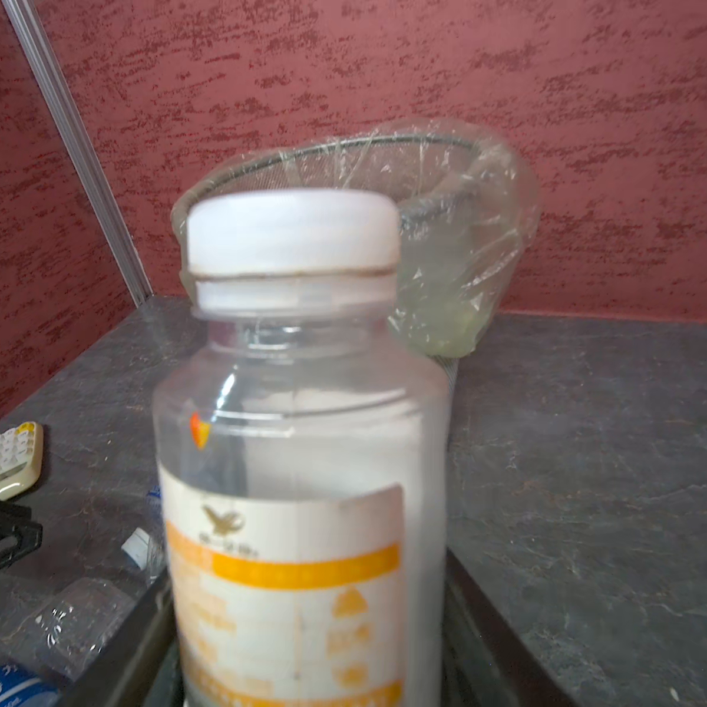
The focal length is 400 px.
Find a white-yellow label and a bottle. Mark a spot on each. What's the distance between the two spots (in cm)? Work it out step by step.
White-yellow label: at (286, 572), depth ≈ 5.8 cm
Bottle: at (7, 686), depth ≈ 28.5 cm
Gap in the image plane ≈ 29.0 cm
Depth gap = 28.5 − 5.8 = 22.7 cm
Straight-line distance = √(gap in the image plane² + depth gap²) = √(29.0² + 22.7²) = 36.8 cm
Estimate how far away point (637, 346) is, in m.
0.51
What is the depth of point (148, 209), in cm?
81.7
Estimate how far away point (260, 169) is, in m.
0.44
